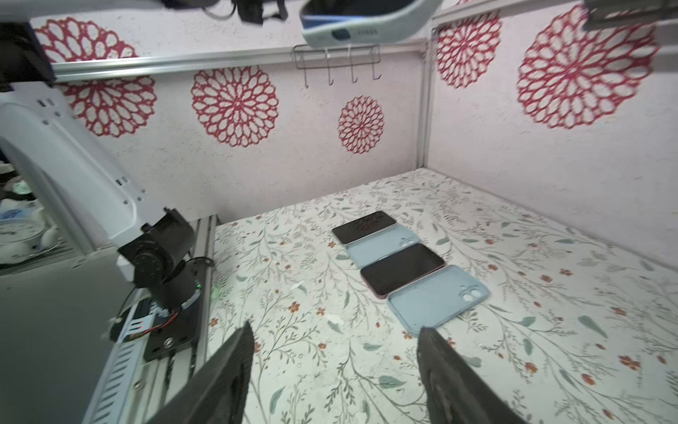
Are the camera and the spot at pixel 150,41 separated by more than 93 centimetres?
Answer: No
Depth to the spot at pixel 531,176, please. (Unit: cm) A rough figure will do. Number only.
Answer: 58
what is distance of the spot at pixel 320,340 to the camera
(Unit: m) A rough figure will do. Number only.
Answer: 0.34
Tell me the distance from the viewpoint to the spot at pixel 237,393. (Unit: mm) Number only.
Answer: 81
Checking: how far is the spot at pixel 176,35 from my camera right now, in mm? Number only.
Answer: 519
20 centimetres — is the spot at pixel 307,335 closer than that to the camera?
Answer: No
